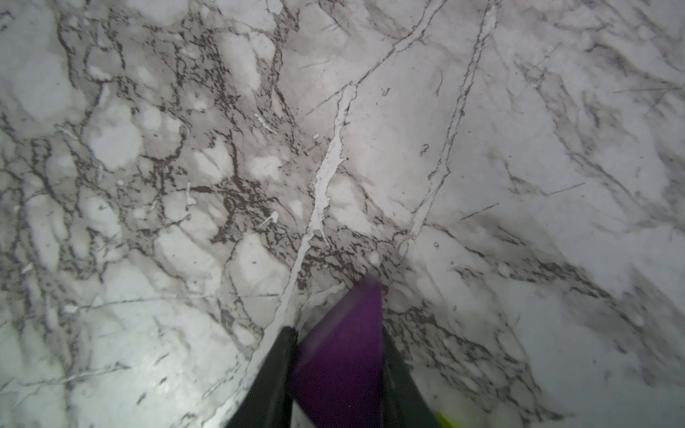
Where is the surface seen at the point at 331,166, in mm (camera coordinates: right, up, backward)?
(-2, 18, -109)

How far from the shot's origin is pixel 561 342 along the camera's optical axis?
101 millimetres

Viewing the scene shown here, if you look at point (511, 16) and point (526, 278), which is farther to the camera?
point (511, 16)

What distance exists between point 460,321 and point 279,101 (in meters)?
0.121

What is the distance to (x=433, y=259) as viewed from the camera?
0.343 feet

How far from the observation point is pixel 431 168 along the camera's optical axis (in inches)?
4.39

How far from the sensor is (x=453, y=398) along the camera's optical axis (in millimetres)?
95

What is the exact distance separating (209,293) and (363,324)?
0.208 ft

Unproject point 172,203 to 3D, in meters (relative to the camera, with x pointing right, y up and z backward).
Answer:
(-0.069, 0.003, -0.102)

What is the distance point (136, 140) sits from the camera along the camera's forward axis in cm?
10.5

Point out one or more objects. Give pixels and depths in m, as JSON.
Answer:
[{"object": "marble table", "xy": [148, 185], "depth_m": 0.103}]

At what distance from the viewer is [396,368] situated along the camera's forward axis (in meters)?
0.073

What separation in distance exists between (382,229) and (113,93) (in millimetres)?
134

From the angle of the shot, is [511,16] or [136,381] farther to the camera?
[511,16]

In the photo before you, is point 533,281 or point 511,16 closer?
point 533,281

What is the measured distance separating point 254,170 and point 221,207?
0.067 feet

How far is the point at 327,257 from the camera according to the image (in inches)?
4.01

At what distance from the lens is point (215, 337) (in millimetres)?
94
